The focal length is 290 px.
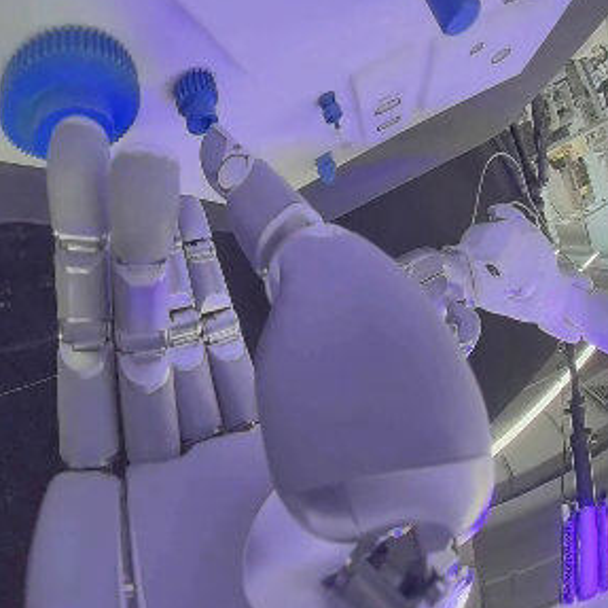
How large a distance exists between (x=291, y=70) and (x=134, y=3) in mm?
95

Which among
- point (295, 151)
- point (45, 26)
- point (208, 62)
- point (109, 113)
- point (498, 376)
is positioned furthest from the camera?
point (498, 376)

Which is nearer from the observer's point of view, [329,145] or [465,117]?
[329,145]

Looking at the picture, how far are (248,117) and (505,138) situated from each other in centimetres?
84.2

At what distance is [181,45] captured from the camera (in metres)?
0.093

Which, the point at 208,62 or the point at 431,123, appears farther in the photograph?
the point at 431,123

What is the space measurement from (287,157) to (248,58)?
155 millimetres

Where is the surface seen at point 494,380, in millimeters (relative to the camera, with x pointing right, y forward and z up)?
(963, 1271, -328)

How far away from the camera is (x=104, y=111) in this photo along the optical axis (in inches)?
3.28

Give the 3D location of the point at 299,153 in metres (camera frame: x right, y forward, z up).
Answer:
(-0.003, 0.263, 0.117)

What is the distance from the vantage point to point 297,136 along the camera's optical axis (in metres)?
0.226

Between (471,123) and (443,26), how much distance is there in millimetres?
441

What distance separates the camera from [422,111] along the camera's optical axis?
10.25 inches

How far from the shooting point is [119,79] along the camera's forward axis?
0.266ft

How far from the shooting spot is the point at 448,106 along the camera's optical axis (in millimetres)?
284

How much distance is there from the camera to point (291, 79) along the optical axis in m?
0.149

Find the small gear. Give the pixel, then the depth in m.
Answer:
(198, 94), 0.112 m

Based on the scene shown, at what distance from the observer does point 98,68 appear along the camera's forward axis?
0.071m
